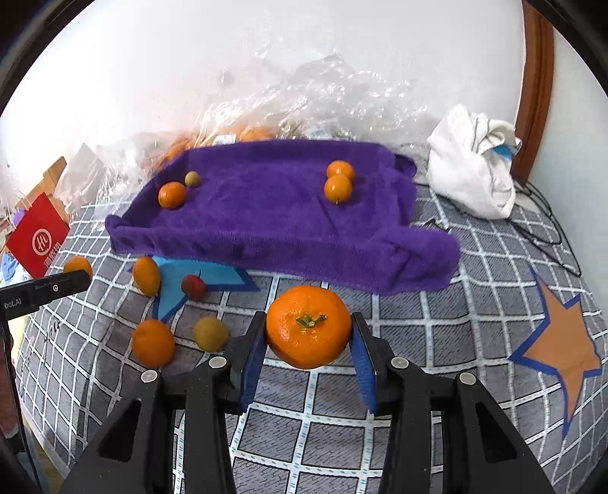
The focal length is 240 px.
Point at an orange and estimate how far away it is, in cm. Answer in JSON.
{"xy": [309, 326], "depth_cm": 9.8}
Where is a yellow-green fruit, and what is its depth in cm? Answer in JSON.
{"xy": [209, 333], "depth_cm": 15.8}
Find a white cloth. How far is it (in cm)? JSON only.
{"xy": [474, 148], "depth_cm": 21.6}
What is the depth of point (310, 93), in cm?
34.9
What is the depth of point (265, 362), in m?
0.16
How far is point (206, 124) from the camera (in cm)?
38.3
